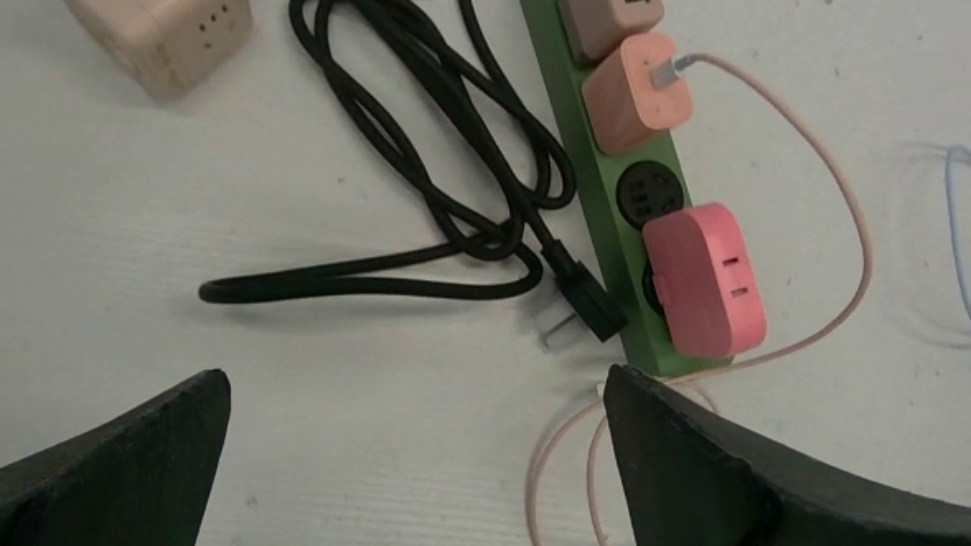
Q1. For the pink plug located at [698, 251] to switch to the other side of the gripper, must it move right or left in the camera's view?
A1. Left.

Q2. Scanning the photo from its left edge to its right, does the centre come after or before the pink plug?
A2. Before.

